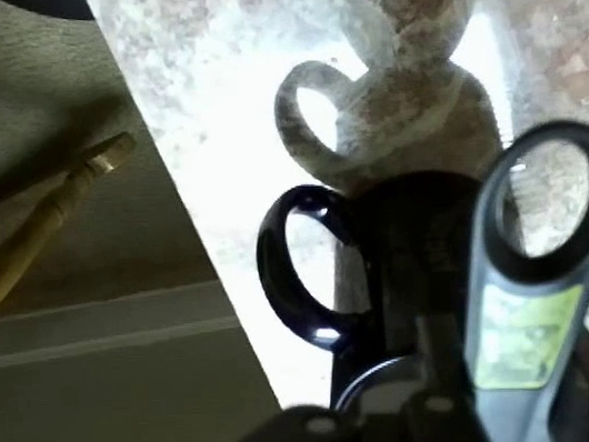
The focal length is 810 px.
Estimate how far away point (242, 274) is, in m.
0.365
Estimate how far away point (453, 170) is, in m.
0.328
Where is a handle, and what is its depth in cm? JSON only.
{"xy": [330, 328], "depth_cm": 27.2}
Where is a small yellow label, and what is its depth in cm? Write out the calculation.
Pixel: (523, 319)
Opposite edges: (480, 331), (563, 341)
Span in the image = √((563 − 480)² + (341 − 331)²) = 84 px
True span ≈ 1.5 cm
Depth = focal length × true span ÷ span in the image = 810 × 1.5 ÷ 84 = 14.5 cm
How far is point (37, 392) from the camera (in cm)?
107.5
